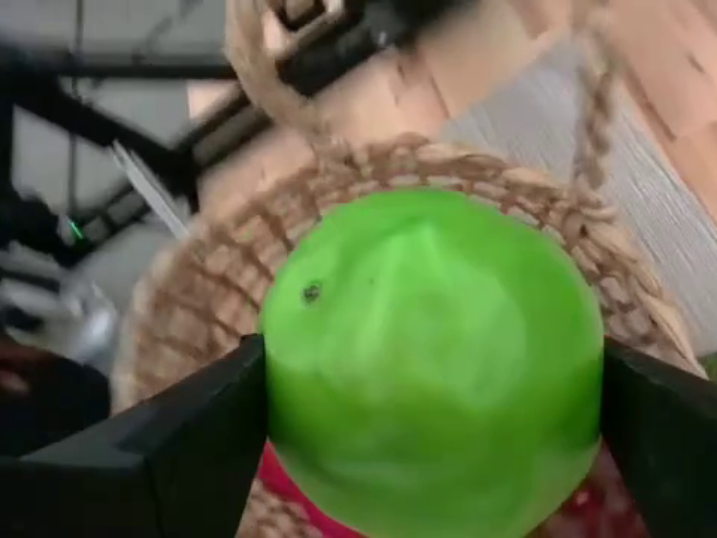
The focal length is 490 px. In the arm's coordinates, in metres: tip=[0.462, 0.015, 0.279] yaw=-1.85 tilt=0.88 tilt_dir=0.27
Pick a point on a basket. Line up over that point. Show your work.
Basket: pixel (634, 284)
Where the gripper would land: (439, 353)
Error right in the picture ≈ 0.035 m
Error up in the picture ≈ 0.037 m
Picture right, in the arm's axes = (cos(yaw), sin(yaw)) = (cos(-1.85), sin(-1.85)) = (-0.276, -0.961)
Picture up, in the arm's axes = (-sin(yaw), cos(yaw)) = (0.961, -0.276)
Move = error right · picture right + error up · picture up = 0.035 · (-0.276, -0.961) + 0.037 · (0.961, -0.276) = (0.026, -0.044) m
Target = tip + move = (0.462, 0.015) + (0.026, -0.044) = (0.488, -0.029) m
Length of the move = √(0.026² + (-0.044)²) = 0.051 m
Already lined up (within 0.02 m)? 0.051 ≥ 0.02, so no
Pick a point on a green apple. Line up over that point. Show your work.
Green apple: pixel (432, 366)
Where the gripper would land: (439, 353)
Error right in the picture ≈ 0.013 m
Error up in the picture ≈ -0.008 m
Picture right, in the arm's axes = (cos(yaw), sin(yaw)) = (cos(-1.85), sin(-1.85)) = (-0.276, -0.961)
Picture up, in the arm's axes = (-sin(yaw), cos(yaw)) = (0.961, -0.276)
Move = error right · picture right + error up · picture up = 0.013 · (-0.276, -0.961) + (-0.008) · (0.961, -0.276) = (-0.011, -0.010) m
Target = tip + move = (0.462, 0.015) + (-0.011, -0.010) = (0.451, 0.005) m
Length of the move = √((-0.011)² + (-0.010)²) = 0.015 m
Already lined up (within 0.02 m)? 0.015 < 0.02, so yes
